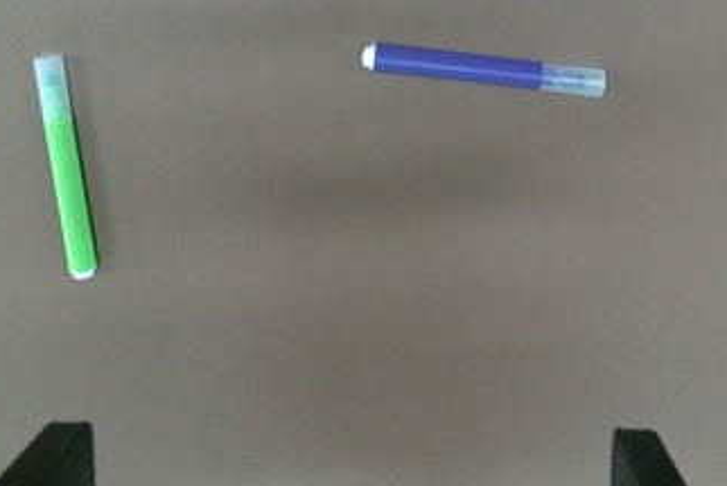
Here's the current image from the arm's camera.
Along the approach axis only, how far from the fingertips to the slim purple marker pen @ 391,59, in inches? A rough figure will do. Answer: 13
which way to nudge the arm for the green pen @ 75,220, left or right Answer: left
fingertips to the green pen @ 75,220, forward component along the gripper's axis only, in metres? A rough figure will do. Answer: 0.34
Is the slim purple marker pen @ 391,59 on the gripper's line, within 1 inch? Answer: No.
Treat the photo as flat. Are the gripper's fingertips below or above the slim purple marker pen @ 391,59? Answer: Below.
